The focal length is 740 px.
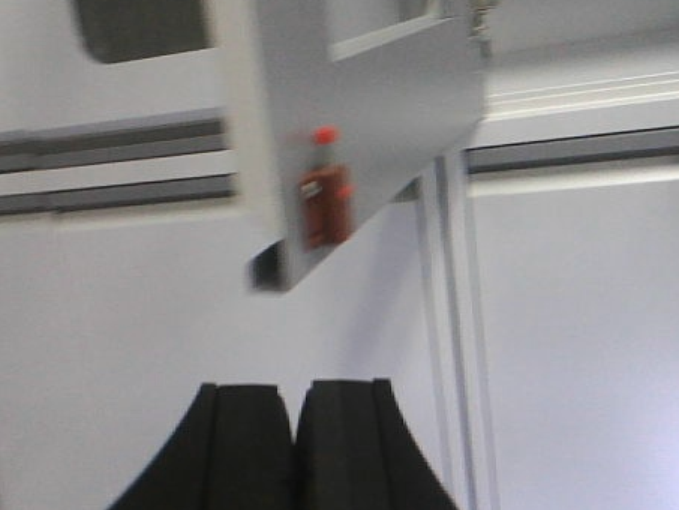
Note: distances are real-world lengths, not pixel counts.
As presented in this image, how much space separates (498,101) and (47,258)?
1.779 ft

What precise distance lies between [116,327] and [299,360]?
23.0 centimetres

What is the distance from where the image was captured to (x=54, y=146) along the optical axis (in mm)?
810

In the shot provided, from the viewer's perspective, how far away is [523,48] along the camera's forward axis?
1013 millimetres

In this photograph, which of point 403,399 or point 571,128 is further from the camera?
point 403,399

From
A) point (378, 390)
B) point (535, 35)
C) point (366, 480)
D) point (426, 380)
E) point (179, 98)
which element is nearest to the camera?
point (366, 480)

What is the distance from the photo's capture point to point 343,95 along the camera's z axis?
1.290 ft

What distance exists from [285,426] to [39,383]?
3.008ft

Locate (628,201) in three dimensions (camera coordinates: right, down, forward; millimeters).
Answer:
(264, -49, 698)

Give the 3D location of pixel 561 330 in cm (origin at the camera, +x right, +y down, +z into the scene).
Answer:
(21.9, 7.5, 75.2)

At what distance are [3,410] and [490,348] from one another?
2.075 ft

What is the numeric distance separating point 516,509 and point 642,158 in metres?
0.399

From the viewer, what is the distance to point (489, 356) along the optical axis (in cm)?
77.9

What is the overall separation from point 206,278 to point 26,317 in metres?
0.254

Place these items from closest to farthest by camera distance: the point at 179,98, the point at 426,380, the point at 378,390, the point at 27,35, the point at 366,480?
the point at 366,480 < the point at 378,390 < the point at 27,35 < the point at 179,98 < the point at 426,380

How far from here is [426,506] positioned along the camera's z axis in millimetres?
86

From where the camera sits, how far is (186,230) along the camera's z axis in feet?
2.659

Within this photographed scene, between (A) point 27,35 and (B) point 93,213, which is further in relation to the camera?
(B) point 93,213

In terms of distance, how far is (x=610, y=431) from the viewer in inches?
30.63

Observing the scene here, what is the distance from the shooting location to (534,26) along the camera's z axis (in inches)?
43.27

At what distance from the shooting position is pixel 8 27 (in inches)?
26.96

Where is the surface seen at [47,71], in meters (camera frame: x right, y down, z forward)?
(-0.284, -0.179, 0.704)

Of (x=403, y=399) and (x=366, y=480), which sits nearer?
(x=366, y=480)
